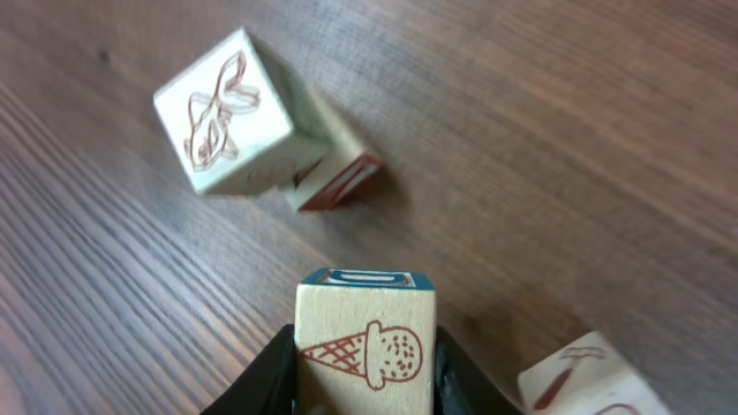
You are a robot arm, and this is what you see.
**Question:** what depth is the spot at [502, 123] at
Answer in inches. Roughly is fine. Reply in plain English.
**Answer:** 5 inches from the camera.

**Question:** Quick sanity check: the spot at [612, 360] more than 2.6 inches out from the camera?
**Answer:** yes

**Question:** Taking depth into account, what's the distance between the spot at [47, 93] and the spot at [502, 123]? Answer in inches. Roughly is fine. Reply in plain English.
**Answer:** I get 9 inches.

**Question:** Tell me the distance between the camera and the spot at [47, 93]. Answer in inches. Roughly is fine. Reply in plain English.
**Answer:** About 7 inches from the camera.

